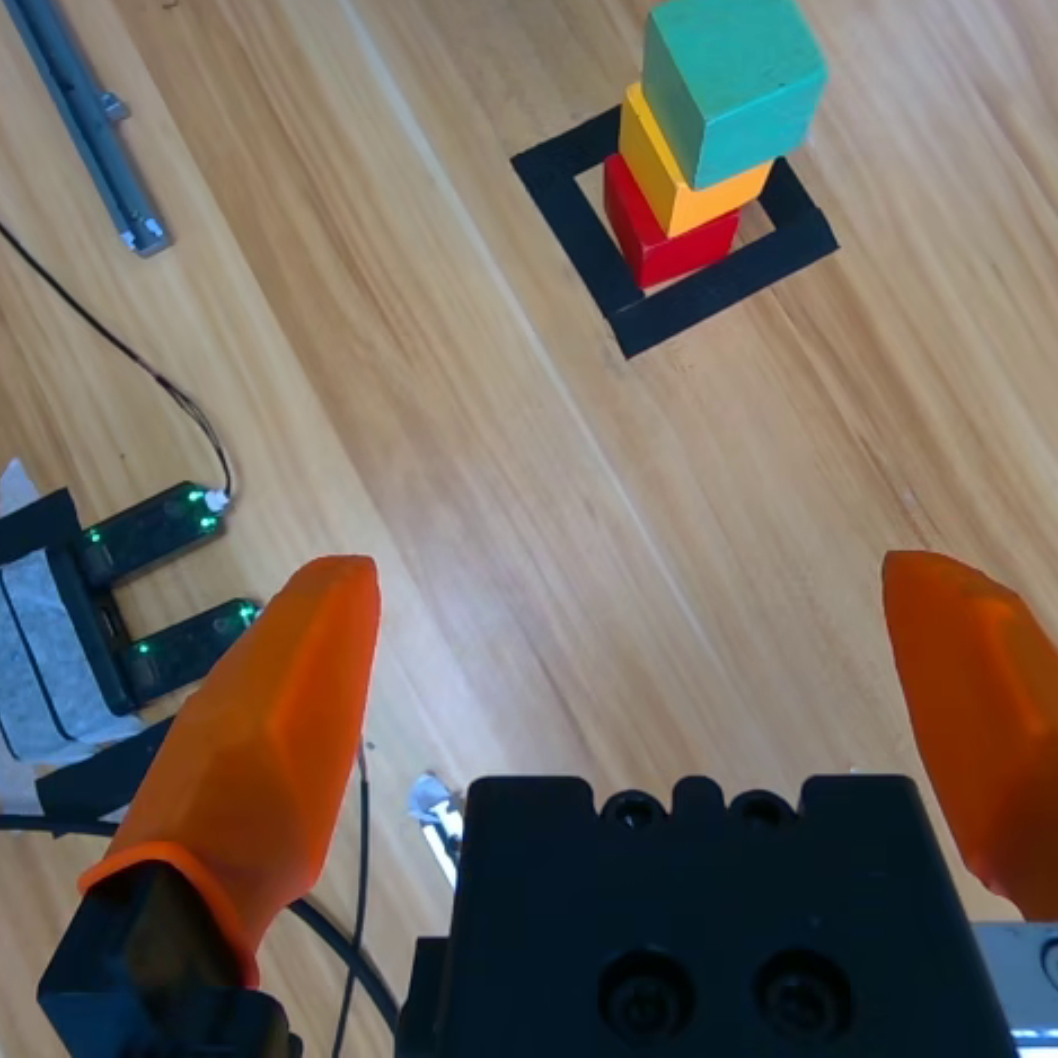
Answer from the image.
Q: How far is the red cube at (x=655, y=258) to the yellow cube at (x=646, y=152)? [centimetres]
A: 4.9
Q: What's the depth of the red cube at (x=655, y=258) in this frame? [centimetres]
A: 34.4
